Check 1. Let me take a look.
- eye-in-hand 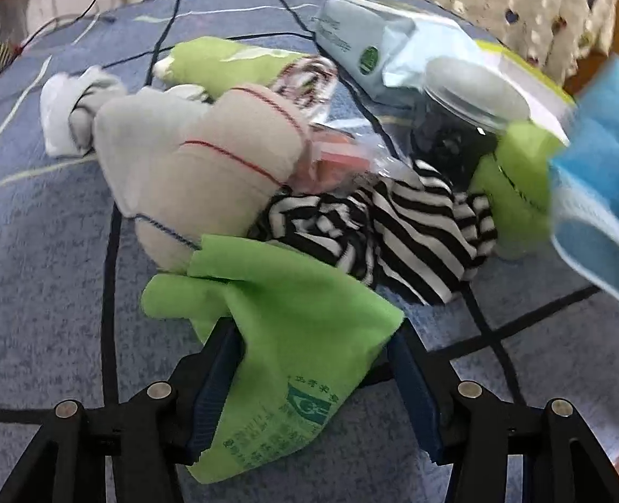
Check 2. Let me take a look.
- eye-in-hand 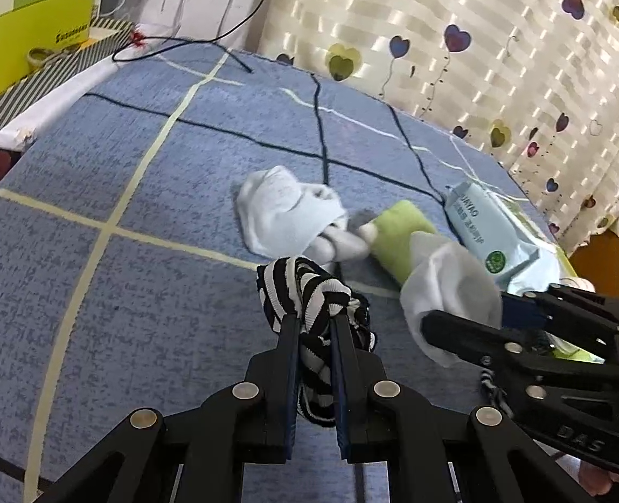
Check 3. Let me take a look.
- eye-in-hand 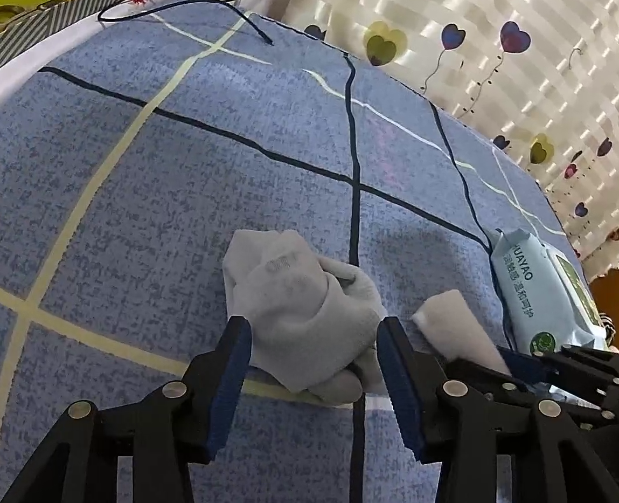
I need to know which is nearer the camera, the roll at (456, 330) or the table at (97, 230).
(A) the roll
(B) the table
B

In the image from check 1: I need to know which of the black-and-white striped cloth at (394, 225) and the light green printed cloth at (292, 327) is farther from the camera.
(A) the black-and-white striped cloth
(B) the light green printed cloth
A

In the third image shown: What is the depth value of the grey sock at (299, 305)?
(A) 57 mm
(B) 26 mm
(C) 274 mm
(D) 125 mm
D

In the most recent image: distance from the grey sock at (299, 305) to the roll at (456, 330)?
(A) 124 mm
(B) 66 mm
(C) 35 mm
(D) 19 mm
A

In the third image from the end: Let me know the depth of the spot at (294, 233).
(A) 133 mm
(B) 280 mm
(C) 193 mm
A

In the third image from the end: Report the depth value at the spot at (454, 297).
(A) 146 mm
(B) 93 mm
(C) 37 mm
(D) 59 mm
A

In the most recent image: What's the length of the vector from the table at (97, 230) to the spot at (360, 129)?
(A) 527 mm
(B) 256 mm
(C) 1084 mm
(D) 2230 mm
B

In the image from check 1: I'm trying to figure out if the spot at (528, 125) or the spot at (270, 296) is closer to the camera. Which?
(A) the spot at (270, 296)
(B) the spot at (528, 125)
A

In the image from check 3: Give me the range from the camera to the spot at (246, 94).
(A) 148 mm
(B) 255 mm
B

